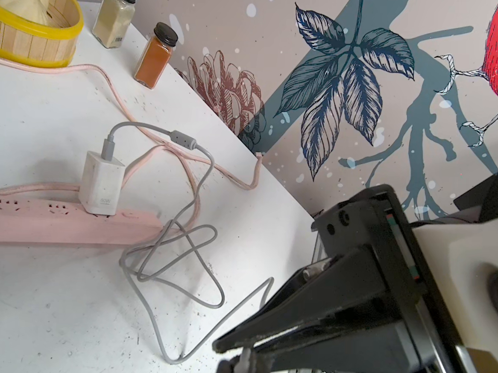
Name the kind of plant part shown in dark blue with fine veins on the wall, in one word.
Leaves
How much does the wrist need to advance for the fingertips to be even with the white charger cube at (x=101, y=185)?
228mm
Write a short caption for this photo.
A black gripper reaches over a white tabletop where a charger with a tangled grey cable is plugged in.
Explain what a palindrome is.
A palindrome is a word or phrase that reads the same forwards and backwards, such as "level".
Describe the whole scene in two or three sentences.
A white surface holds a pink power strip with a white charger plugged into it, and a grey cable trails from the charger in loose loops. Two small jars with dark lids and a yellow-rimmed round container sit near the back. Behind them is a wall decorated with botanical artwork, and a black gripper comes in from the lower right.
